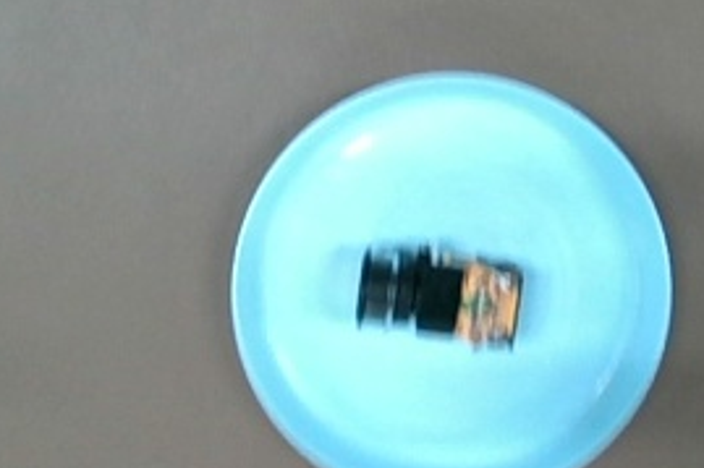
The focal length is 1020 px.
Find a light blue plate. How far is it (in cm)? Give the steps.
Position in the image: (475, 163)
Edge pixels: (296, 447), (605, 138)
Apparent size = sqrt((605 - 296)**2 + (447 - 138)**2) = 437 px
True size ~ 18.7 cm
Depth = focal length * true size / apparent size = 1020 * 18.7 / 437 = 43.6 cm
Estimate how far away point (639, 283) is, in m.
0.43
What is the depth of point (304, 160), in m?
0.42
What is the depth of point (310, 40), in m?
0.42
